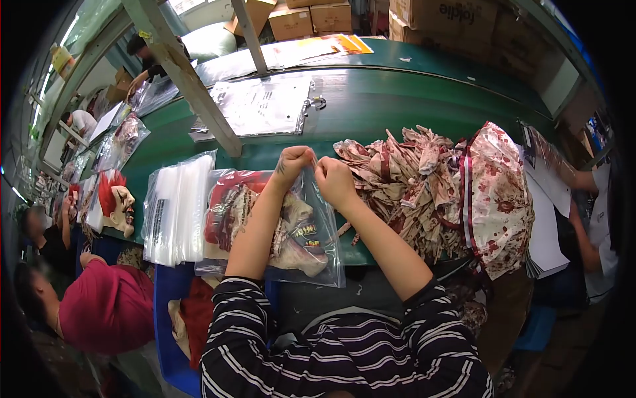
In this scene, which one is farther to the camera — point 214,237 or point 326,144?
point 326,144

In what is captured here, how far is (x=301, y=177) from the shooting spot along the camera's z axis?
503mm

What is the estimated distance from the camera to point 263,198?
446 millimetres

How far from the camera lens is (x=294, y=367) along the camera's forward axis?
0.232 m

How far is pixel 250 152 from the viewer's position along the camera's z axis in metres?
0.594

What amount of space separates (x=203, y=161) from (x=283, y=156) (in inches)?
12.11

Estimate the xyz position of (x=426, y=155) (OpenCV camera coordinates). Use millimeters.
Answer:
(229, -98, 358)

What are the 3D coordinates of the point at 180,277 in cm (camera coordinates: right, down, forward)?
(-53.4, 29.6, 65.7)

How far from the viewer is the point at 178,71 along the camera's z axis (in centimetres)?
26.8

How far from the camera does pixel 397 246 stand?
13.80 inches

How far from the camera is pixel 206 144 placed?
0.643m

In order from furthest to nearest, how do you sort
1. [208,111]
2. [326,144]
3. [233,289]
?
[326,144]
[208,111]
[233,289]

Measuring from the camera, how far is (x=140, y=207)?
578 millimetres

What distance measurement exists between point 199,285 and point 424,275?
0.820 m

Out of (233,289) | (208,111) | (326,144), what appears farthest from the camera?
(326,144)

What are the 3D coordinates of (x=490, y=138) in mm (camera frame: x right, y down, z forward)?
(500, -183, 385)

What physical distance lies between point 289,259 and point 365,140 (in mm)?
398

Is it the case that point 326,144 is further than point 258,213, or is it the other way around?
point 326,144

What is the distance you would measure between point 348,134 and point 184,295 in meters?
0.879

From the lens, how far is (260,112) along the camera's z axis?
64.9 cm

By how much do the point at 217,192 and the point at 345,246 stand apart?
1.101 ft

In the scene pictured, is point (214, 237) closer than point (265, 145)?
Yes

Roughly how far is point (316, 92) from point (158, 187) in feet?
2.139
